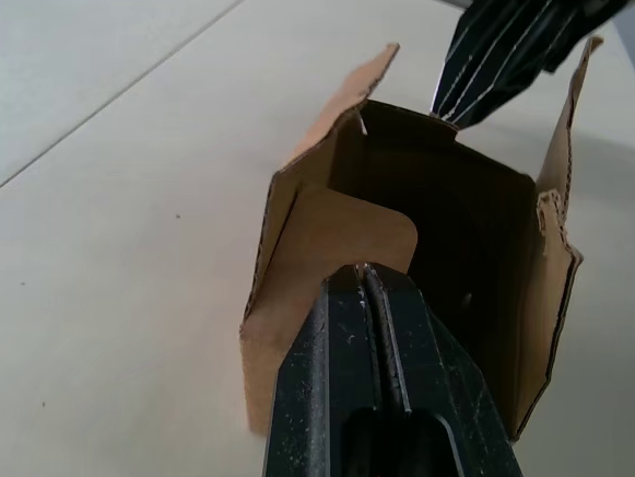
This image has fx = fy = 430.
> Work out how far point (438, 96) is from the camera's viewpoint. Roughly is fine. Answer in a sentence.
Along the camera's viewing axis, point (438, 96) is 14 cm out.
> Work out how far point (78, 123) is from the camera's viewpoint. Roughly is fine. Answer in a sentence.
Along the camera's viewing axis, point (78, 123) is 23 cm out.
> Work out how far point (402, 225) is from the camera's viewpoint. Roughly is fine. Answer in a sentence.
Along the camera's viewing axis, point (402, 225) is 12 cm out.
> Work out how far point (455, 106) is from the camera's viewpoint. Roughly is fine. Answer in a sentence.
Along the camera's viewing axis, point (455, 106) is 13 cm out.
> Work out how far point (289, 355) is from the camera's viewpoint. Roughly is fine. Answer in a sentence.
Along the camera's viewing axis, point (289, 355) is 7 cm out.
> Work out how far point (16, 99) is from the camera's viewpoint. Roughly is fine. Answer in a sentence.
Along the camera's viewing axis, point (16, 99) is 24 cm out.
